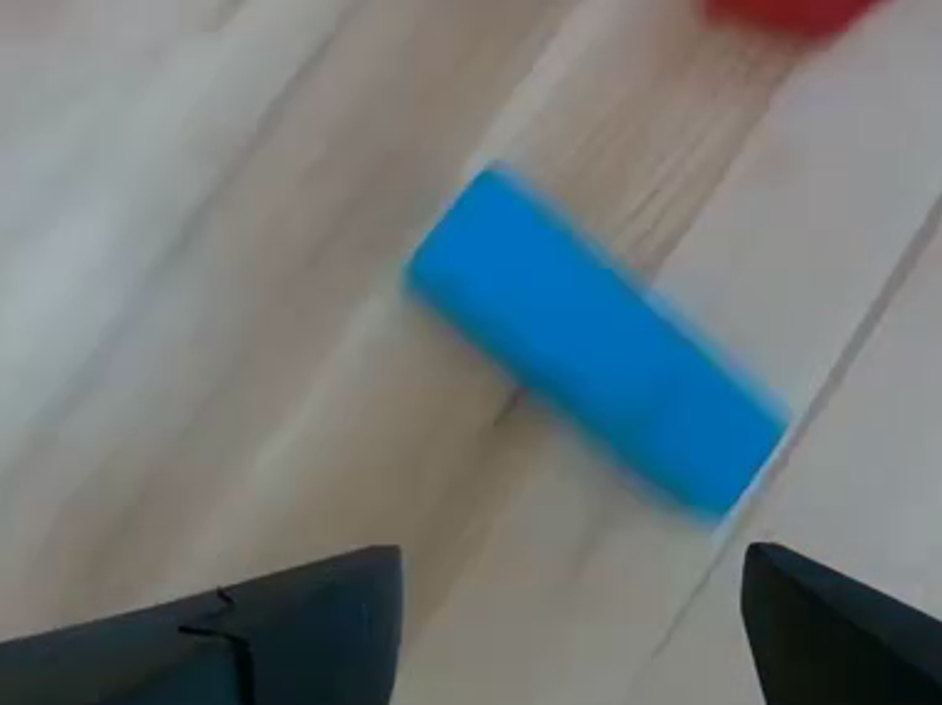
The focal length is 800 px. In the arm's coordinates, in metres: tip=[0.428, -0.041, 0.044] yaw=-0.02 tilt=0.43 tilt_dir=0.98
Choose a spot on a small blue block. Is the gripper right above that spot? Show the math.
Small blue block: at (511, 277)
Spot straight below the gripper: (495, 545)
Offset right in the picture ≈ -0.001 m
Offset up in the picture ≈ 0.049 m
Picture right, in the arm's axes = (cos(yaw), sin(yaw)) = (cos(-0.02), sin(-0.02)) = (1.000, -0.020)
Picture up, in the arm's axes = (-sin(yaw), cos(yaw)) = (0.020, 1.000)
Move = offset right × picture right + offset up × picture up = -0.001 × (1.000, -0.020) + 0.049 × (0.020, 1.000) = (0.000, 0.049) m
Goal = tip + move = (0.428, -0.041) + (0.000, 0.049) = (0.428, 0.008) m
Distance to move = √(0.000² + 0.049²) = 0.049 m
Lined up (within 0.02 m)? 0.049 ≥ 0.02, so no
